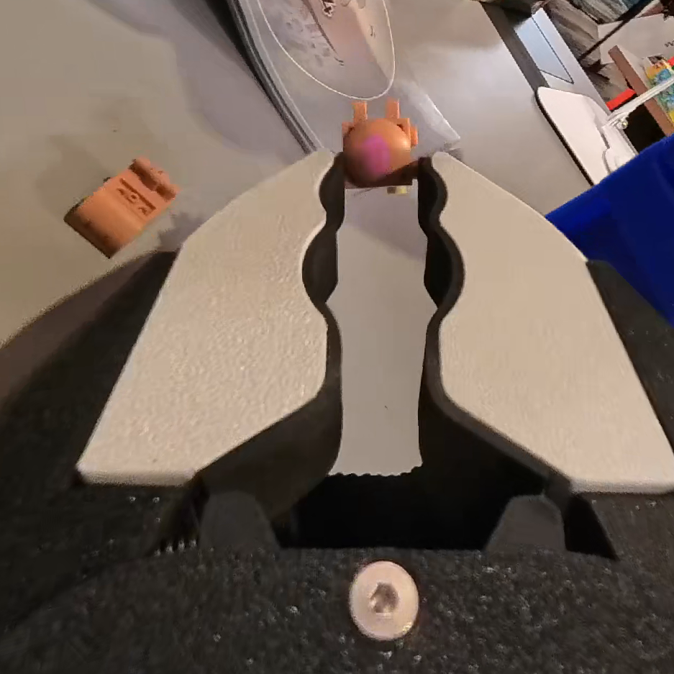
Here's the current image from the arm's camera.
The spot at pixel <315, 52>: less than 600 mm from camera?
Yes.
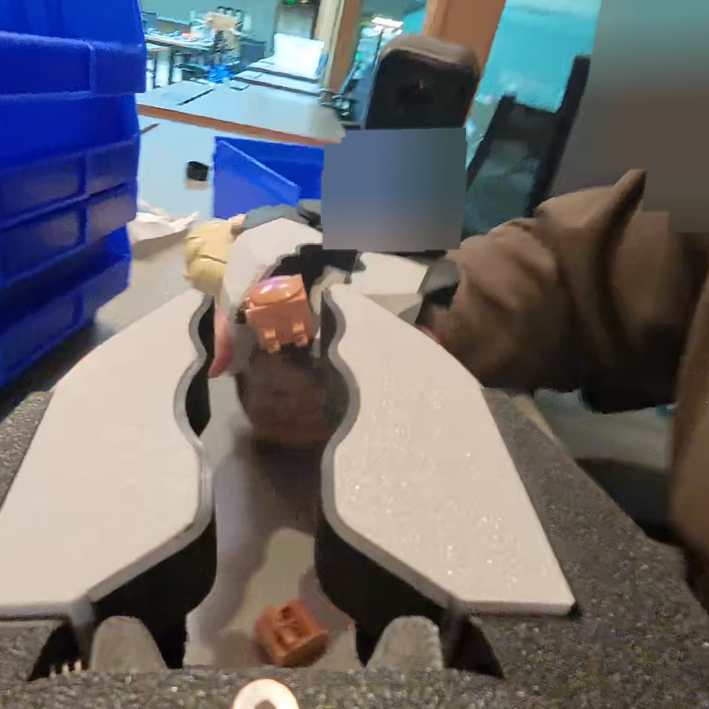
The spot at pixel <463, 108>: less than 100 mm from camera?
No.
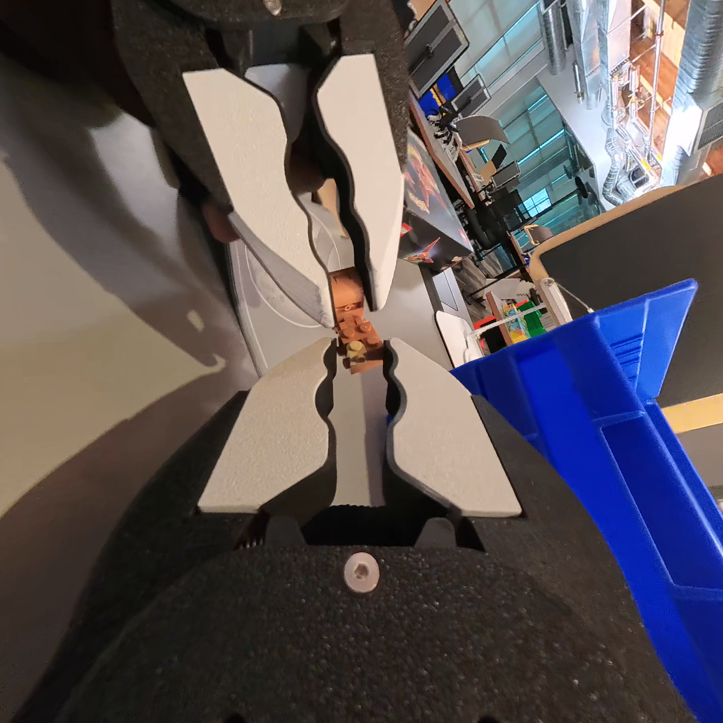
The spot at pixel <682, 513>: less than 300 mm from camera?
Yes.
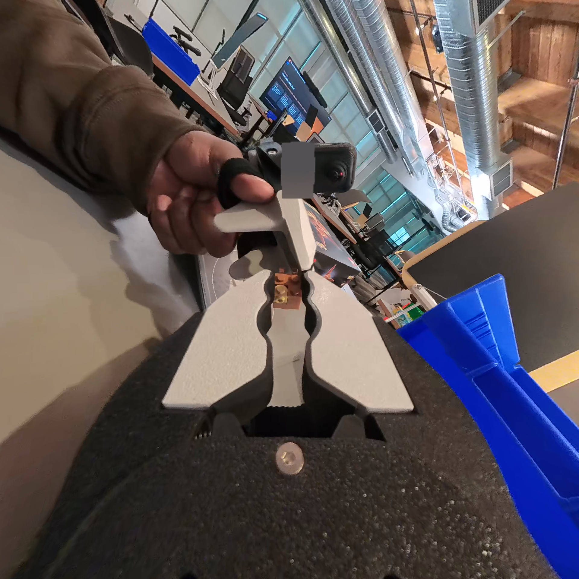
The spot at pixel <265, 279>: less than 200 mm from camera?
Yes.
